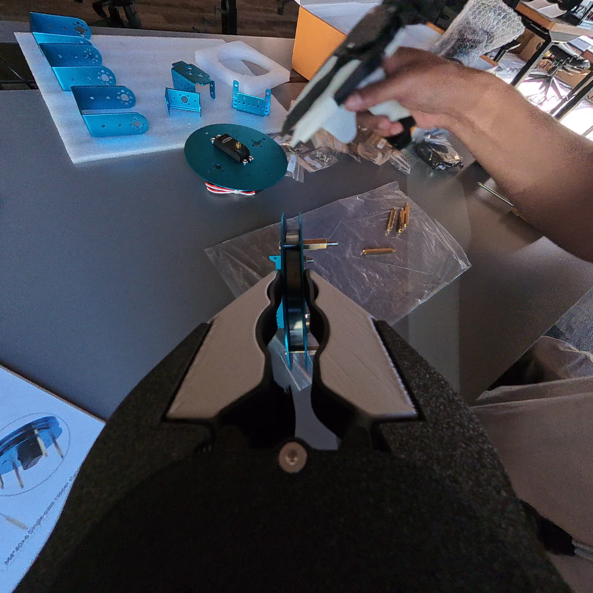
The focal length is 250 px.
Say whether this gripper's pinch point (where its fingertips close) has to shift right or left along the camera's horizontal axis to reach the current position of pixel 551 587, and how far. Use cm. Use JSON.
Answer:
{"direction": "right", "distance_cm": 4.0}

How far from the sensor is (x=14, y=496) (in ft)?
0.507

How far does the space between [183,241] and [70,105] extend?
0.248 meters

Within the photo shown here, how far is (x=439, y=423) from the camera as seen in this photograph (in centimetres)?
6.2

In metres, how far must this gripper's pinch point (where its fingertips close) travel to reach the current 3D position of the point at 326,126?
0.227

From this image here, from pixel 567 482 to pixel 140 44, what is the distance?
0.767 meters

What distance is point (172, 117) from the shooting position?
13.58 inches

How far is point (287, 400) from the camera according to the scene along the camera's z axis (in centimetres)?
21.6

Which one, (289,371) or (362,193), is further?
(362,193)

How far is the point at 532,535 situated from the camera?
45 millimetres

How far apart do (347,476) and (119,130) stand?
41.4cm

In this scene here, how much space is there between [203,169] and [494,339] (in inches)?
15.41

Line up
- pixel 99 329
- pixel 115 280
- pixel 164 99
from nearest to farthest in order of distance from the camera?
pixel 99 329 < pixel 115 280 < pixel 164 99

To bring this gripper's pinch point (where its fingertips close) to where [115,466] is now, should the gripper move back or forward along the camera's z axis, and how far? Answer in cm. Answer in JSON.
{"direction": "back", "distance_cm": 9.9}

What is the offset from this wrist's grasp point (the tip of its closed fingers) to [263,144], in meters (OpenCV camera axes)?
(-0.042, -0.180, 0.166)

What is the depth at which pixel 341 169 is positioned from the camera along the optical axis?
1.258ft

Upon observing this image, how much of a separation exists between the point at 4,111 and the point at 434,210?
0.568 metres

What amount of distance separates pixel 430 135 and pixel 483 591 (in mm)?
549

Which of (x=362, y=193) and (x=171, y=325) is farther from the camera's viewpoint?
(x=362, y=193)

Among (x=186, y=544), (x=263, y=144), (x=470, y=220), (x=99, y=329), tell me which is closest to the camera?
(x=186, y=544)

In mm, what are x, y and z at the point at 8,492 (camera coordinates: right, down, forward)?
(-179, 122, 155)

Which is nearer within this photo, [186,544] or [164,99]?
[186,544]

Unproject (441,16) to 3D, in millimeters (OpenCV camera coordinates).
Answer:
(969, -1869, 1659)

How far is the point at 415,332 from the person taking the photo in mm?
278

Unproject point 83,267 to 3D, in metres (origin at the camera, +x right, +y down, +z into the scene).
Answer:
(-0.197, -0.027, 0.229)

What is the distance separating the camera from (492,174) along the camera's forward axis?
0.317 m

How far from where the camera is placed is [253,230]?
29.0 cm
